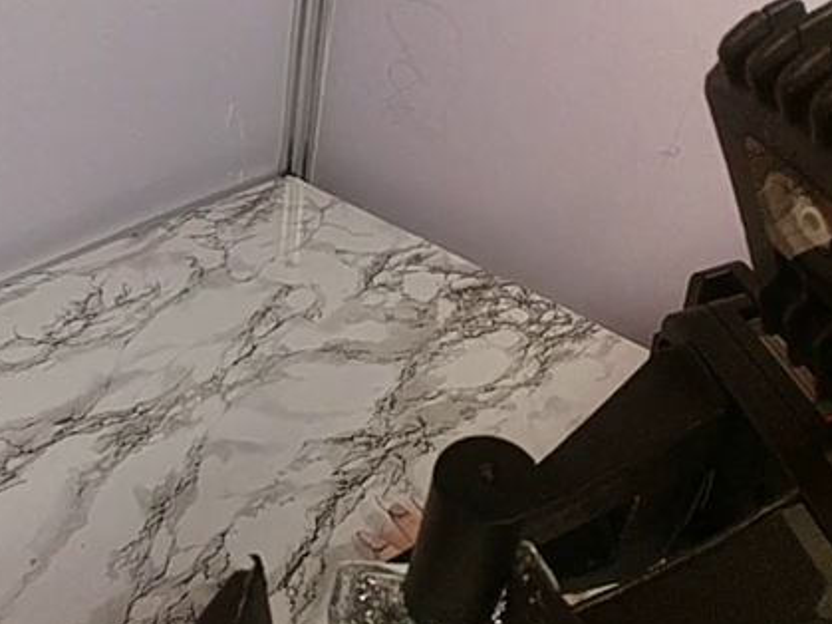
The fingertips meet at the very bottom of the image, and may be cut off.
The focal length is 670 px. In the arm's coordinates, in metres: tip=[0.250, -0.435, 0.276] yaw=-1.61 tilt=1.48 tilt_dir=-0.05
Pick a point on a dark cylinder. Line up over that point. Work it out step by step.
Dark cylinder: at (475, 507)
Going straight down, the gripper lands at: (386, 601)
Gap right in the image ≈ 0.008 m
Gap up in the image ≈ 0.000 m
Image right, in the arm's axes = (cos(yaw), sin(yaw)) = (cos(-1.61), sin(-1.61)) = (-0.039, -0.999)
Image up, in the arm's axes = (-sin(yaw), cos(yaw)) = (0.999, -0.039)
Move = gap right × image right + gap up × image up = 0.008 × (-0.039, -0.999) + 0.000 × (0.999, -0.039) = (0.000, -0.008) m
Target = tip + move = (0.250, -0.435) + (0.000, -0.008) = (0.250, -0.443) m
Distance to move = √(0.000² + (-0.008)²) = 0.008 m
Lined up to begin with (within 0.02 m)? 0.008 < 0.02, so yes
